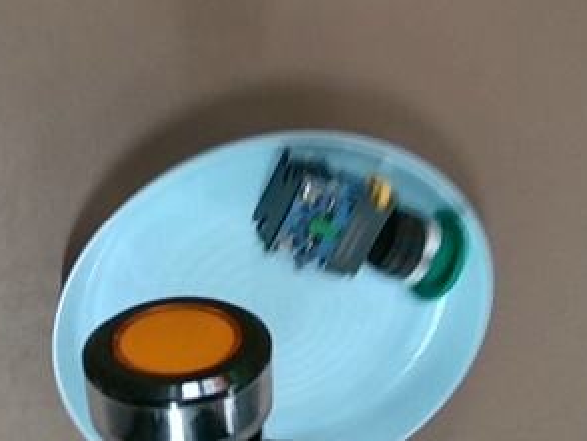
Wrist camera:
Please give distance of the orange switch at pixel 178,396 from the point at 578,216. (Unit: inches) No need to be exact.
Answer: The distance is about 11 inches.
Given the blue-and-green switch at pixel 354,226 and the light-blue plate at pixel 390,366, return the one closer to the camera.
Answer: Should be the blue-and-green switch.
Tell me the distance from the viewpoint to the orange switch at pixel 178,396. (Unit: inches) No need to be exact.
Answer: Close to 5 inches.
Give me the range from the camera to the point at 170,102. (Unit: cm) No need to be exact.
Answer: The camera is 28 centimeters from the point at 170,102.
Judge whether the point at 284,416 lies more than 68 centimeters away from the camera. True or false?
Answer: false
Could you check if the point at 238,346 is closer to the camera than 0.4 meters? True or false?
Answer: true
